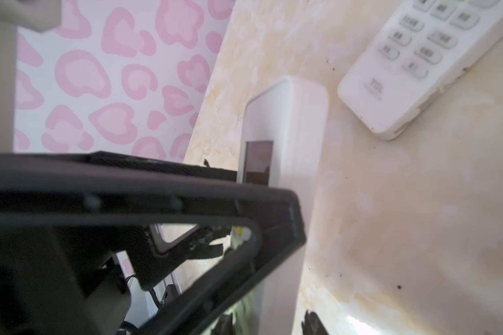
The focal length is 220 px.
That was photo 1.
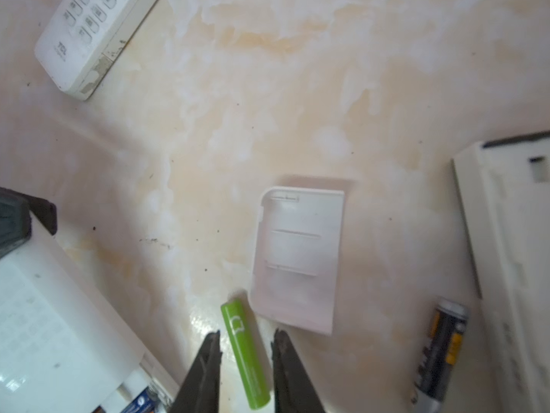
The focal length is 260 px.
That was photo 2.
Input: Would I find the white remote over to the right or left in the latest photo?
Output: left
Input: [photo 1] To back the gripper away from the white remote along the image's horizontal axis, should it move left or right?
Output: left
